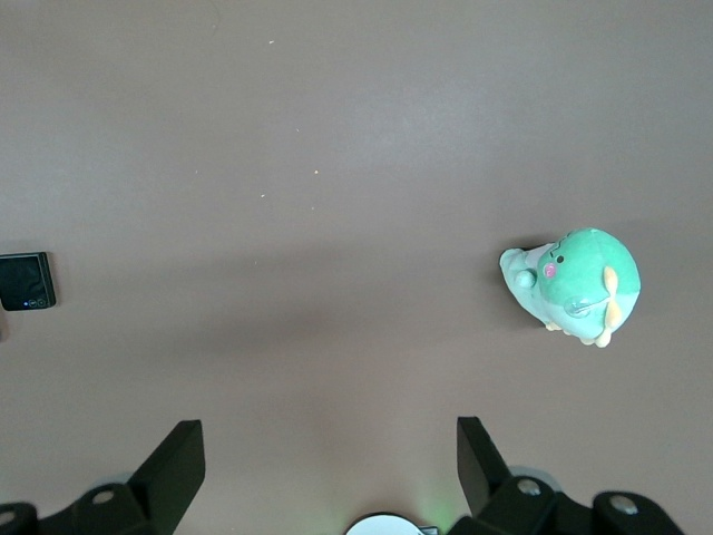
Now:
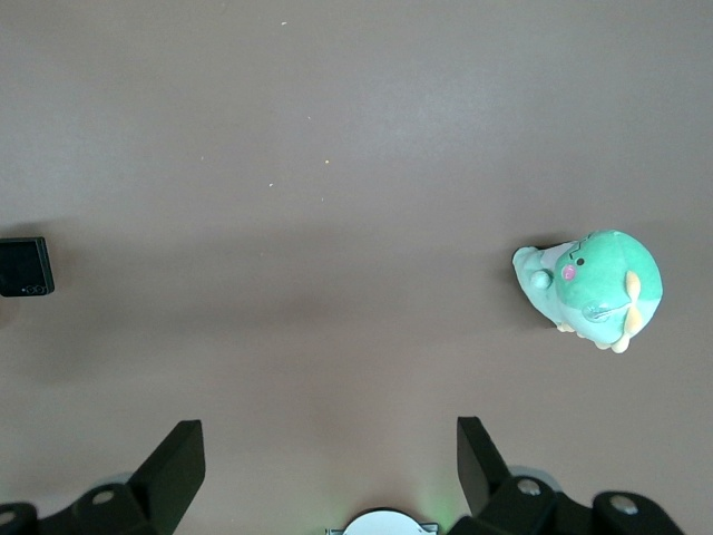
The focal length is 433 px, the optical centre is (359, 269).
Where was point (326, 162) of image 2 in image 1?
[316, 172]
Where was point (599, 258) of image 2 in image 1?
[578, 254]
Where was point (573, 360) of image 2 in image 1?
[564, 359]
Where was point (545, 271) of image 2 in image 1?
[529, 270]
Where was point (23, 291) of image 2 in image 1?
[26, 305]
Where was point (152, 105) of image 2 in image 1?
[147, 123]
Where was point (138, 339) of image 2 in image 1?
[137, 349]
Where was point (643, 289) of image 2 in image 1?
[621, 283]
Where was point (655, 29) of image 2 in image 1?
[625, 37]
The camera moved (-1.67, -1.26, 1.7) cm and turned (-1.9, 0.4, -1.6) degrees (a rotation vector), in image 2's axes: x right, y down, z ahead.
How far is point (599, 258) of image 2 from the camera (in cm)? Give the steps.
Same point in image 1: (578, 254)
Lens distortion: small
Corrected for the turn = (578, 254) rotated by (1.9, -0.4, 1.6) degrees = (575, 246)
Shift in x = 575 − 599 = -24 px
Pixels from centre = 575 − 359 = 216 px
Depth = (focal length × move right − pixels from centre × move ahead) / shift = (433 × (-1.67) − 216 × 1.7) / (-24) = (-723.11 − 367.2) / (-24) = -1090.31 / (-24) = 45.4 cm
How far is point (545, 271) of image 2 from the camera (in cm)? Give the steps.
Same point in image 1: (529, 270)
Lens distortion: small
Corrected for the turn = (529, 270) rotated by (1.9, -0.4, 1.6) degrees = (526, 260)
Shift in x = 526 − 545 = -19 px
Pixels from centre = 526 − 359 = 167 px
Depth = (focal length × move right − pixels from centre × move ahead) / shift = (433 × (-1.67) − 167 × 1.7) / (-19) = (-723.11 − 283.9) / (-19) = -1007.01 / (-19) = 53.0 cm
